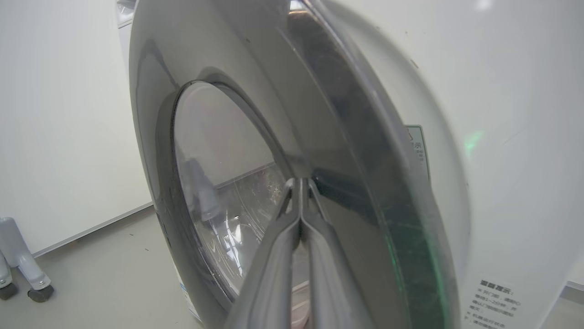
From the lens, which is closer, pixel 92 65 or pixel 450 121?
pixel 450 121

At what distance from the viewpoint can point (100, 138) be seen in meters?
0.78

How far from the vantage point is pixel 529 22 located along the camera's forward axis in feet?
0.33

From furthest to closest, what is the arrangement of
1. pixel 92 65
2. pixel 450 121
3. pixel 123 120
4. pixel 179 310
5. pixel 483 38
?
pixel 123 120, pixel 92 65, pixel 179 310, pixel 450 121, pixel 483 38

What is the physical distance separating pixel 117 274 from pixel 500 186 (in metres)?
0.97

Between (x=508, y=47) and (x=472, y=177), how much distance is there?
0.259 feet

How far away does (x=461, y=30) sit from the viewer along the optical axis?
0.12 meters

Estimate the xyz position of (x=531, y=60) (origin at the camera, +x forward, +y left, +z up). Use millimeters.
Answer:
(106, -122, 61)

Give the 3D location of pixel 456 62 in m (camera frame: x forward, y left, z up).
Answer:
(0.130, -0.099, 0.070)

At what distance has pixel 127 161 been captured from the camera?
87.8 cm

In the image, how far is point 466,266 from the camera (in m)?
0.16

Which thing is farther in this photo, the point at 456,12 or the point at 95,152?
the point at 95,152

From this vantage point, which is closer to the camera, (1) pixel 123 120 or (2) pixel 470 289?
(2) pixel 470 289

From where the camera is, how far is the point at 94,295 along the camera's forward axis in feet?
2.12

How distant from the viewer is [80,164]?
0.75 meters

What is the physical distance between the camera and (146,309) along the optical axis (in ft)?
1.99

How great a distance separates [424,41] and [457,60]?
23mm

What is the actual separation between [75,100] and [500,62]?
1015mm

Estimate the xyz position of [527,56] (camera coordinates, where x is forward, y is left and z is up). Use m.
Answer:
(0.106, -0.121, 0.063)

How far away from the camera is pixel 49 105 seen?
64.4 centimetres

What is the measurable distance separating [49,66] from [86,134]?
0.22 m

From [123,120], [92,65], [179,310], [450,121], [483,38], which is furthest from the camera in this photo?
[123,120]

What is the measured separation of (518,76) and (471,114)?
1.13 inches
